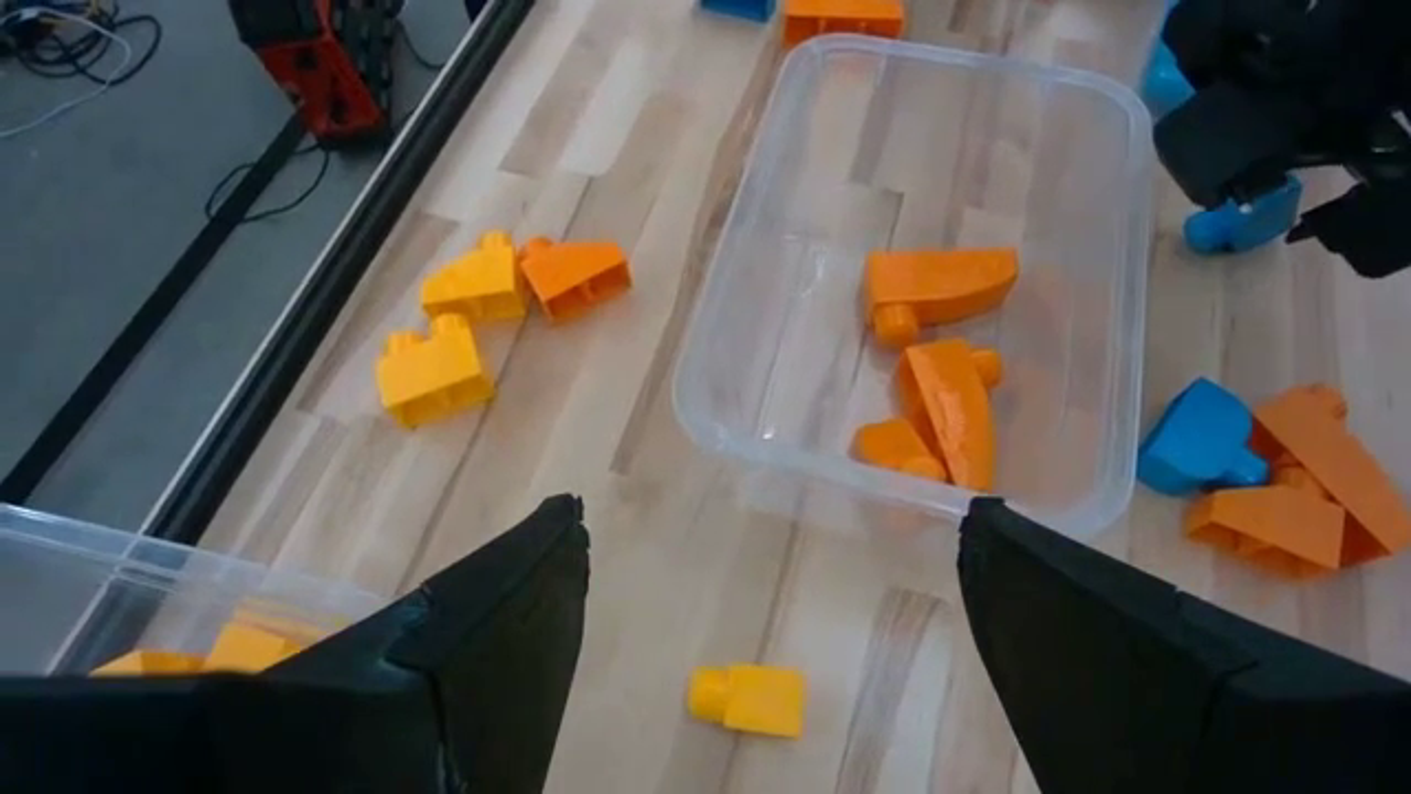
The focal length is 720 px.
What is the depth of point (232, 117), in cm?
178.3
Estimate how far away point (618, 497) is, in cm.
43.7
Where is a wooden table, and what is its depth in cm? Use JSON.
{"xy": [660, 550], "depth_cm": 42.1}
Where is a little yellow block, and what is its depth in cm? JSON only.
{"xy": [746, 700], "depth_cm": 35.7}
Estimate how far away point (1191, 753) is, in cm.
6.1
